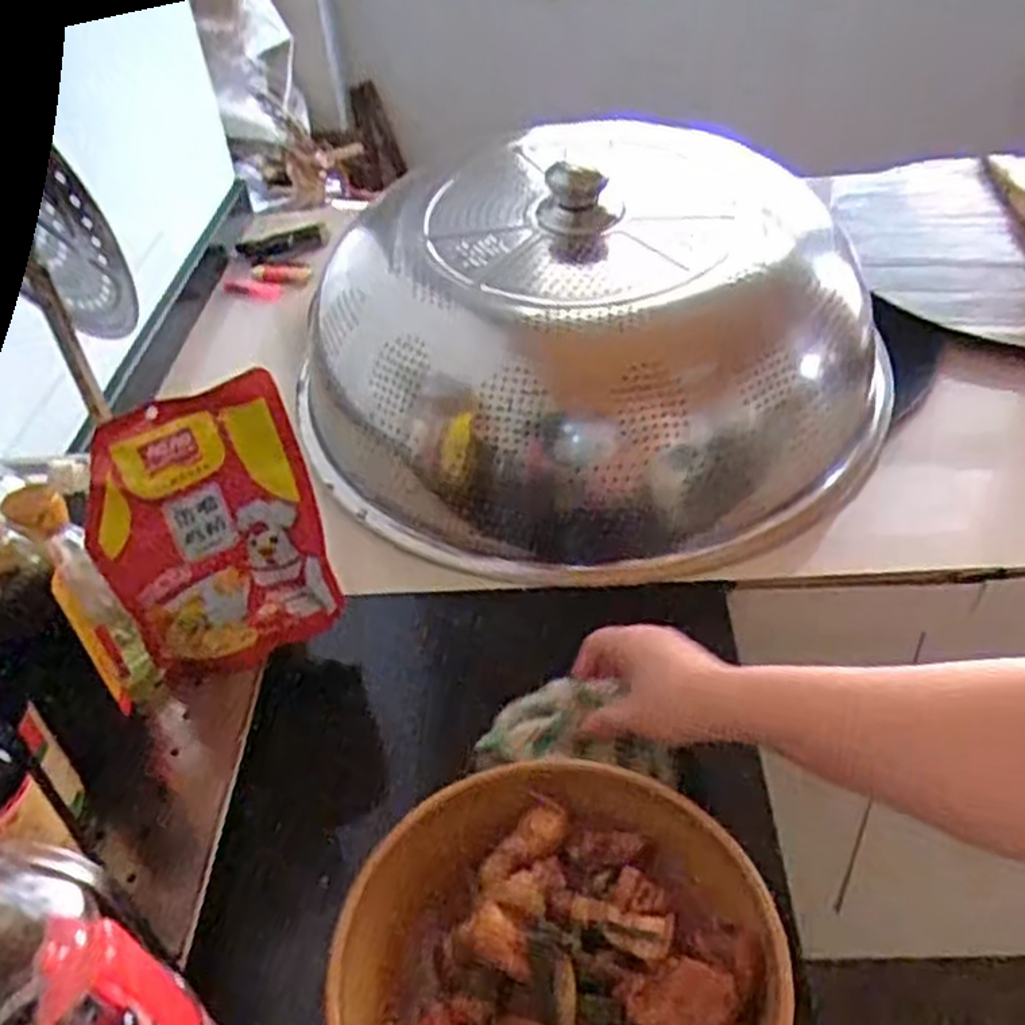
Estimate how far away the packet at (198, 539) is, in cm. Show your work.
Edge pixels: (158, 399), (247, 665)
Actual span ≈ 18.7 cm
Span in the image = √((247 − 158)² + (665 − 399)²) = 280 px
Focal length ≈ 930 px
Depth = focal length × actual span ÷ span in the image = 930 × 18.7 ÷ 280 = 62.1 cm
